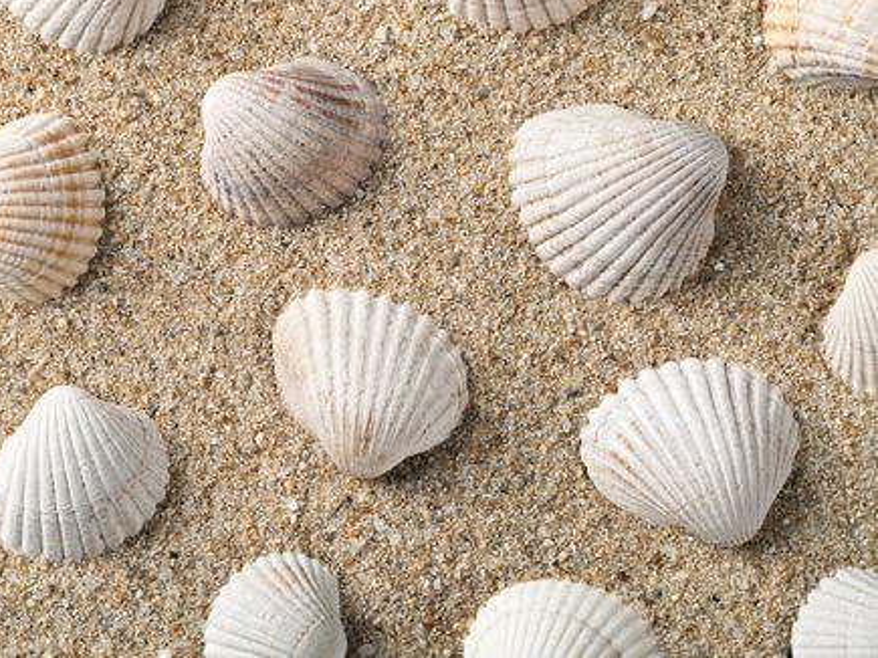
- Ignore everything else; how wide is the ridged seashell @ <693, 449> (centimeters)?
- Approx. 3.4 cm
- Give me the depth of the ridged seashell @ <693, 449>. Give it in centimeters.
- Approx. 32.1 cm
